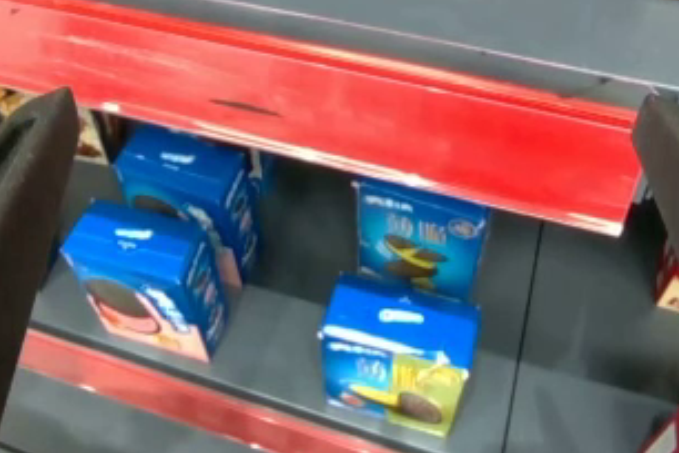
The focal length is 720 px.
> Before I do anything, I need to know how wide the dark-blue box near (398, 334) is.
Approximately 104 millimetres.
